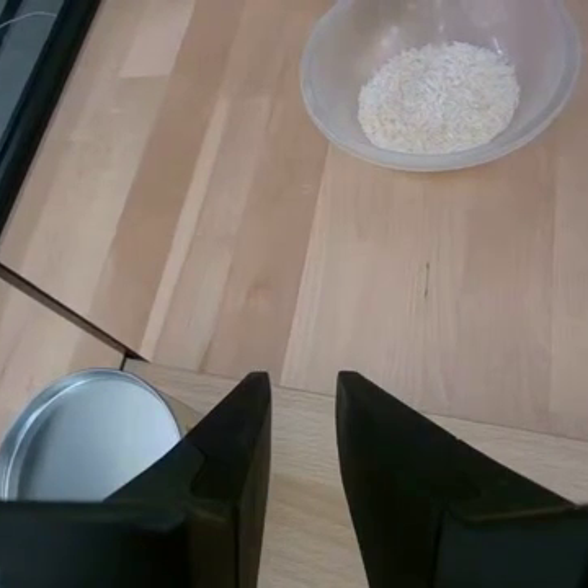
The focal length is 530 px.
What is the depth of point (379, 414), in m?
0.083
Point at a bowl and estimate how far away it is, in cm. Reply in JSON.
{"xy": [368, 30], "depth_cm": 35.3}
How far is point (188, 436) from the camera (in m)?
0.075
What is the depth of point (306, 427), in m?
0.251
